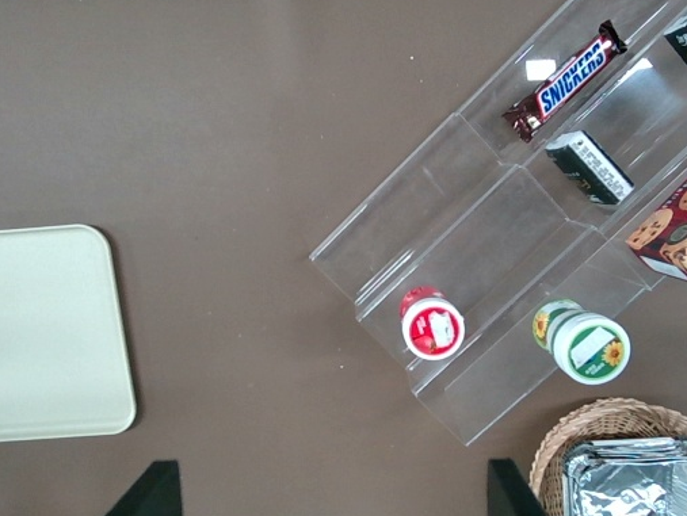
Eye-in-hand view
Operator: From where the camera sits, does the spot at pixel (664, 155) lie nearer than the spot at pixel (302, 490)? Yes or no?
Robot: yes
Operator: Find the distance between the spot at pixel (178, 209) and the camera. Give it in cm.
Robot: about 62.8 cm
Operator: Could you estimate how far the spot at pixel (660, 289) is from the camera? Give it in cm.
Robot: about 59.9 cm
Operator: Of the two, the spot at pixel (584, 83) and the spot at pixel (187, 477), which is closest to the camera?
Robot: the spot at pixel (584, 83)
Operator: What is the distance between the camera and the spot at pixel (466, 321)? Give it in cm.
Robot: about 61.3 cm
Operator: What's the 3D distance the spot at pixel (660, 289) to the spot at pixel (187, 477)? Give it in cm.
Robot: about 60.8 cm
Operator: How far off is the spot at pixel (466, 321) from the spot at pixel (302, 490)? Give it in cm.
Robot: about 29.3 cm
